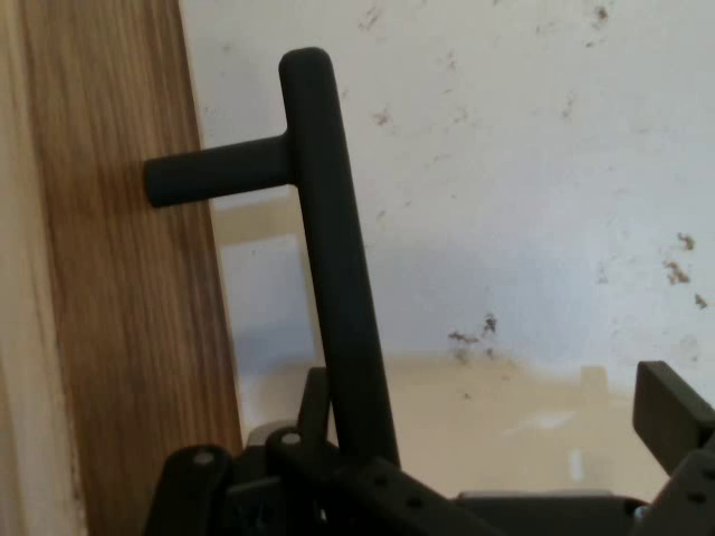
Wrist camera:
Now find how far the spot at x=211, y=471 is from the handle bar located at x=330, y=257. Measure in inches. 2.7 inches.
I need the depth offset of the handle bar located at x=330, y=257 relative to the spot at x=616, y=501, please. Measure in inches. 2.4 inches.
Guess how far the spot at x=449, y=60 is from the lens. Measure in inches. 9.7 inches.
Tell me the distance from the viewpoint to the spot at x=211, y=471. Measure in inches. 4.6 inches.
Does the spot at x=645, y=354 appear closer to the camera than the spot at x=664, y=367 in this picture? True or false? False.
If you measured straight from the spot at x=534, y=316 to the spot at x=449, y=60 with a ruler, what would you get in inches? 3.8 inches.
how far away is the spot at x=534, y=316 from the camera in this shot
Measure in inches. 9.2 inches.
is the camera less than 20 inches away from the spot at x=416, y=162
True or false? True.
